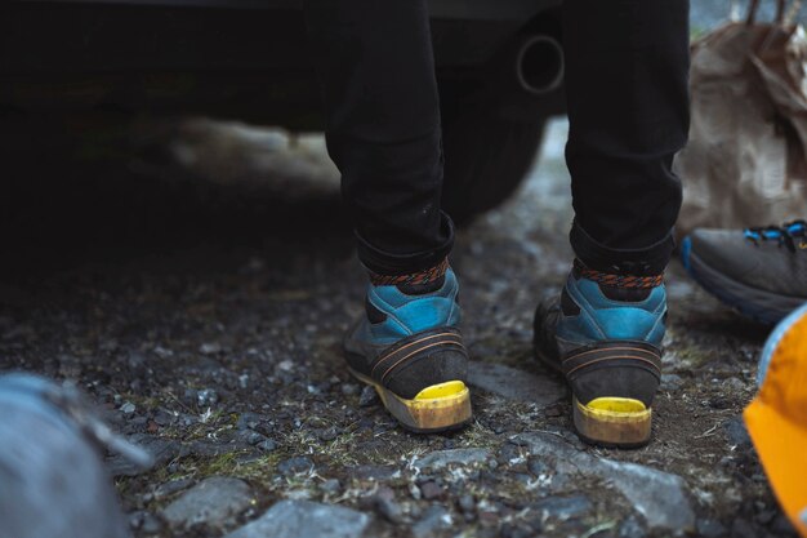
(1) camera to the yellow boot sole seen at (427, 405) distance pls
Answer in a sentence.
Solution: Relative to the camera, the yellow boot sole seen at (427, 405) sits at a depth of 1305 mm.
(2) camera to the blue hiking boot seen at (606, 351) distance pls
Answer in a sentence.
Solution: Relative to the camera, the blue hiking boot seen at (606, 351) sits at a depth of 1302 mm.
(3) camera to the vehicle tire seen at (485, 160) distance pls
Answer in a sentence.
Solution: Relative to the camera, the vehicle tire seen at (485, 160) sits at a depth of 1957 mm.
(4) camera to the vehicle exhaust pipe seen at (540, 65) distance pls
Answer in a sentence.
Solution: Relative to the camera, the vehicle exhaust pipe seen at (540, 65) sits at a depth of 1746 mm.
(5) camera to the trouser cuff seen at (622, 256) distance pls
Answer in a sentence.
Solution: Relative to the camera, the trouser cuff seen at (622, 256) sits at a depth of 1299 mm.
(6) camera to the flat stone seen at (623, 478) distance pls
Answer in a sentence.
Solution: Relative to the camera, the flat stone seen at (623, 478) sits at a depth of 1230 mm.
